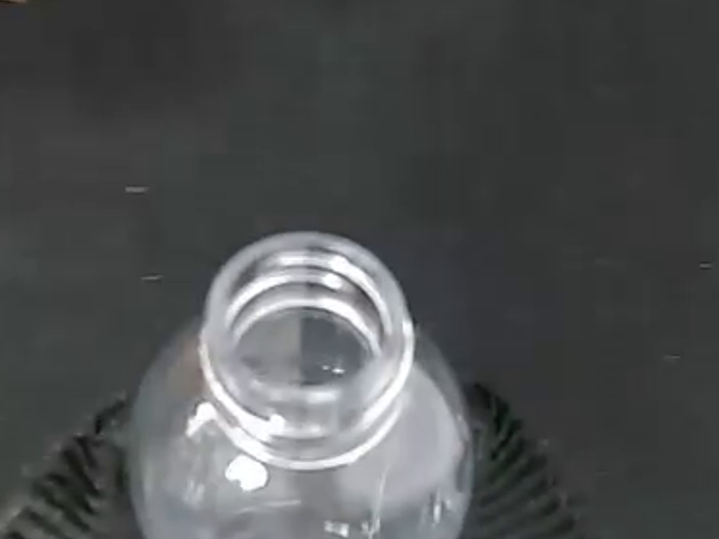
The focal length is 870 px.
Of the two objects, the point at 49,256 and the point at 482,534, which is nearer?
the point at 482,534

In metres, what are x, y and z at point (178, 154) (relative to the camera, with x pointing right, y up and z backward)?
(-0.043, 0.027, -0.206)

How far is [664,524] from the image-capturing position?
0.248 metres

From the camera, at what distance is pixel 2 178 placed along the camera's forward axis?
201mm

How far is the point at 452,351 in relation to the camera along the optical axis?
227 mm

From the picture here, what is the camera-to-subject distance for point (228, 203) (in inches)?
8.27

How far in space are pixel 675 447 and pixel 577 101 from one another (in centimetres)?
10.0

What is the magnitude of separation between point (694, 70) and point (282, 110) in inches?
4.07

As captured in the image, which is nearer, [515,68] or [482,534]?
[482,534]

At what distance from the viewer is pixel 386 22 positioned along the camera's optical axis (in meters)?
0.208

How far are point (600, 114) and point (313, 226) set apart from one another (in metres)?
0.077

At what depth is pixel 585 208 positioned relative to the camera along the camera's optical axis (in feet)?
0.739

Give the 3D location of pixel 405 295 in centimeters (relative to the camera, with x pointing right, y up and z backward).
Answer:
(1.2, -0.7, -22.2)

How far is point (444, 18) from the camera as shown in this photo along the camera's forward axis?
0.689 ft

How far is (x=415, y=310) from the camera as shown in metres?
0.223

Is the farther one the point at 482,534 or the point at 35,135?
the point at 35,135

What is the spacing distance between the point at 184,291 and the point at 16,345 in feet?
0.137

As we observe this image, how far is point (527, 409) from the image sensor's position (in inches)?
9.20

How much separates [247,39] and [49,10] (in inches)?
1.74

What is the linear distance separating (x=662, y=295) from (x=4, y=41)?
0.173 meters

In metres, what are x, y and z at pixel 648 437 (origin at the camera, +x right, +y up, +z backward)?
(0.079, -0.046, -0.241)
